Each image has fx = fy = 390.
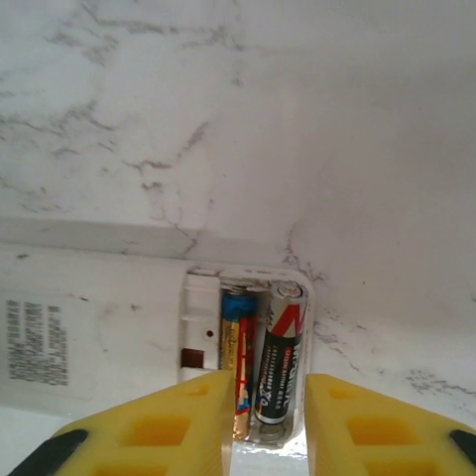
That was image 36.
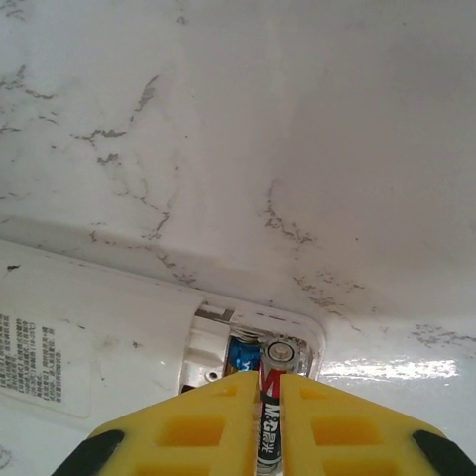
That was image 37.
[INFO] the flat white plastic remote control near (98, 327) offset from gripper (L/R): 5 centimeters to the left.
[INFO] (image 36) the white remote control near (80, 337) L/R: Left.
